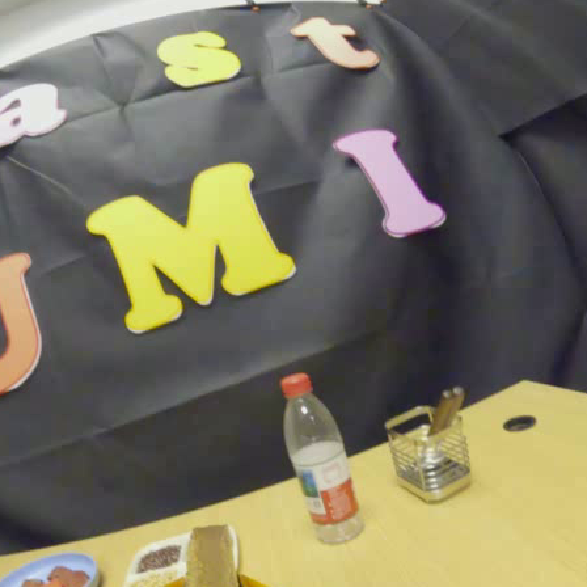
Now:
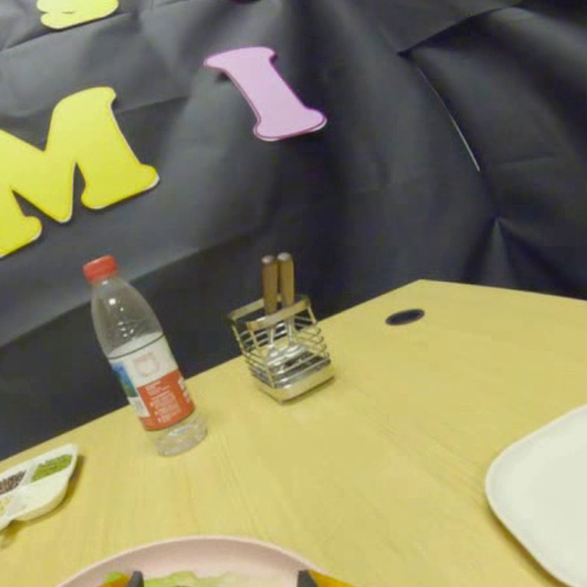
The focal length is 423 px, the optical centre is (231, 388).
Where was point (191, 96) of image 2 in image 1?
[322, 181]
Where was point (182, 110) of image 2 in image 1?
[315, 196]
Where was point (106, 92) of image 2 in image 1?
[243, 170]
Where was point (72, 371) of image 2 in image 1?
[204, 449]
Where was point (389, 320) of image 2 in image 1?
[506, 425]
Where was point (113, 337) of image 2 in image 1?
[298, 443]
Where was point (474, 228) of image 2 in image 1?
[567, 323]
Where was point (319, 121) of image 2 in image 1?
[439, 216]
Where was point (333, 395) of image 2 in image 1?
[472, 497]
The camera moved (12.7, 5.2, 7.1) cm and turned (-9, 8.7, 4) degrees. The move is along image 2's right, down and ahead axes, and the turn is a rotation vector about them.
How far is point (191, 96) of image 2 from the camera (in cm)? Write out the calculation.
Same point in image 1: (322, 181)
Lens distortion: too large to triangulate
Depth ≈ 66.0 cm
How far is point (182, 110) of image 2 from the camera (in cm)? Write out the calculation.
Same point in image 1: (315, 196)
Lens distortion: too large to triangulate
Depth ≈ 66.8 cm
